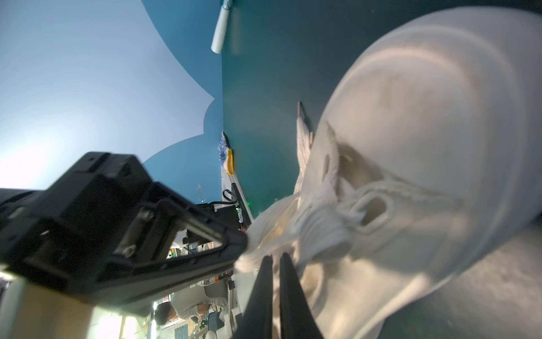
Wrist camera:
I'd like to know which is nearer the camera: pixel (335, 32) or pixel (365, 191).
pixel (365, 191)
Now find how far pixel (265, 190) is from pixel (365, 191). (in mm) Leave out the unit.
271
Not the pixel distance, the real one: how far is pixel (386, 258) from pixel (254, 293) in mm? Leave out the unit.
56
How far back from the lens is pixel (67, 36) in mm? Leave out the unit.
454
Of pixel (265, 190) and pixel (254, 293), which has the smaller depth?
pixel (254, 293)
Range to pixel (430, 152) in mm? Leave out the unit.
62
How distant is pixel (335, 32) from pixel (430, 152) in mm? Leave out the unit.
130
